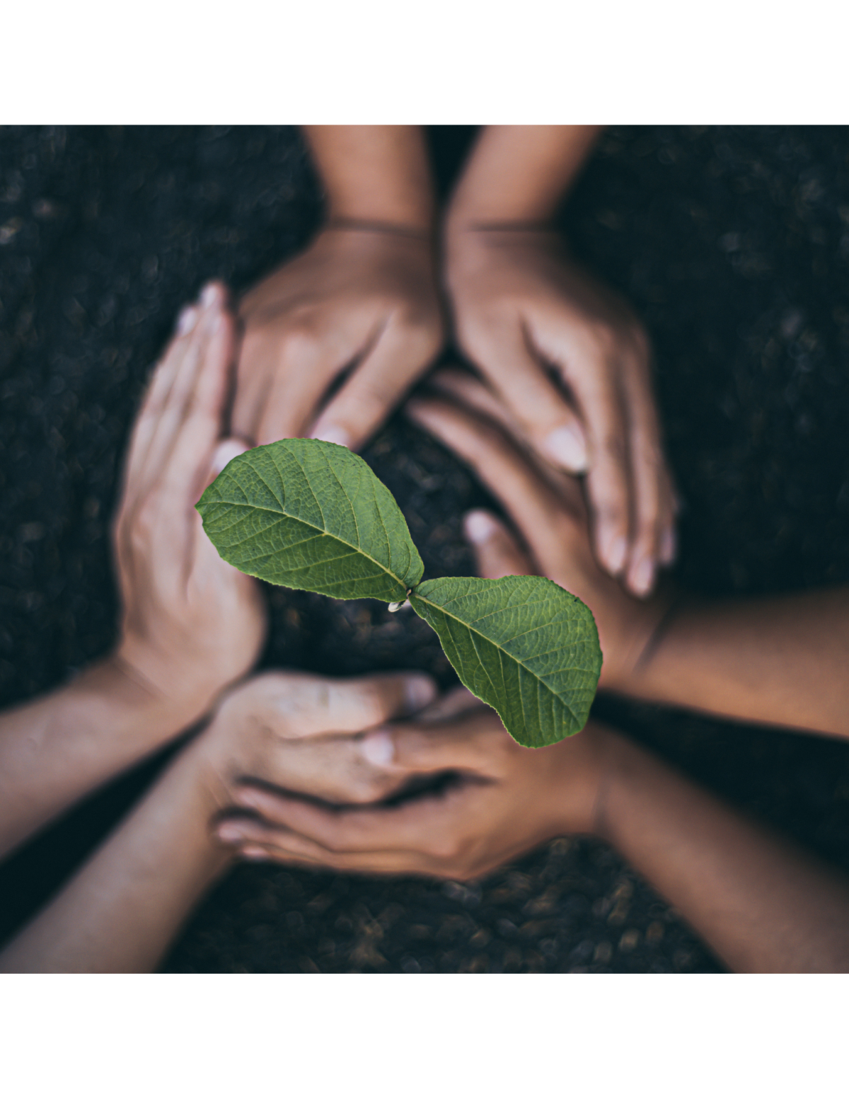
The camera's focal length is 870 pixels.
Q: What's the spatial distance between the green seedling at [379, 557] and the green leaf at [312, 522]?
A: Roughly 0.9 inches
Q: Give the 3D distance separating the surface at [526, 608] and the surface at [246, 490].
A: Roughly 3.7 inches
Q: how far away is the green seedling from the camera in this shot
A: Roughly 10.6 inches
